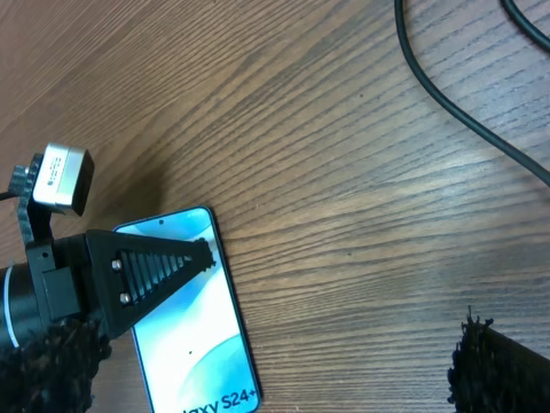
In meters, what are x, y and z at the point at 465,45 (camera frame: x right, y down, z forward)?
(0.105, -0.089, 0.201)

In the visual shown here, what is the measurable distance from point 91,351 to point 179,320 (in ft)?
0.688

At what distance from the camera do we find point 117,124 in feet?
1.144

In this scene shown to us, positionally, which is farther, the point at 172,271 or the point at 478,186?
the point at 172,271

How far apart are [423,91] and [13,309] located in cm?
26.8

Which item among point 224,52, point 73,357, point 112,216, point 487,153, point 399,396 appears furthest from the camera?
point 112,216

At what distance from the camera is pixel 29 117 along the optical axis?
0.425 m

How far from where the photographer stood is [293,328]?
26.3 cm

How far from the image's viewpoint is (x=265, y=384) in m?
0.277

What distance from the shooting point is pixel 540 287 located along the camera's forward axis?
0.621ft

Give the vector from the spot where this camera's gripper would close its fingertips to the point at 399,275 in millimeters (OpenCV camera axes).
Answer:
(74, 8, 130)

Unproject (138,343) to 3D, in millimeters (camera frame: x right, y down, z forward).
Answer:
(-109, 110, 298)

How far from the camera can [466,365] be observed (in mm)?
90

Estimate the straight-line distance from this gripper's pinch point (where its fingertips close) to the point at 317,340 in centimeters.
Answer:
17.1

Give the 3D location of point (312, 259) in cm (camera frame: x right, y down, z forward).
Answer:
(2.6, 3.6, 25.4)

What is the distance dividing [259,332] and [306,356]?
0.131 feet

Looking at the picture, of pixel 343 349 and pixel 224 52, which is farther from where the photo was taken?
pixel 224 52

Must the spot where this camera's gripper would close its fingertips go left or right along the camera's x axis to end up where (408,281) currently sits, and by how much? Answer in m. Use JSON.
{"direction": "right", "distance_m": 0.079}

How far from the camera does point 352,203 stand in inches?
9.37

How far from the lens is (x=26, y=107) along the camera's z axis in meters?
0.427

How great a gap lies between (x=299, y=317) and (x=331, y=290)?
0.106ft

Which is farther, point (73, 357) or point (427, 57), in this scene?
point (427, 57)

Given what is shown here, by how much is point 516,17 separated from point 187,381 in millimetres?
319

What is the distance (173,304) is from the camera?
0.961 feet

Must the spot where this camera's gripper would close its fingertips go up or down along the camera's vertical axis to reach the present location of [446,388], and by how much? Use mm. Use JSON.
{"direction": "down", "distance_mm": 72}

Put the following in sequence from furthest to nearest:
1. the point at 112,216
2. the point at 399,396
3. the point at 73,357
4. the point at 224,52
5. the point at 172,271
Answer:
the point at 112,216 → the point at 224,52 → the point at 172,271 → the point at 399,396 → the point at 73,357

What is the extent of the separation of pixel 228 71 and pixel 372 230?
16.0 centimetres
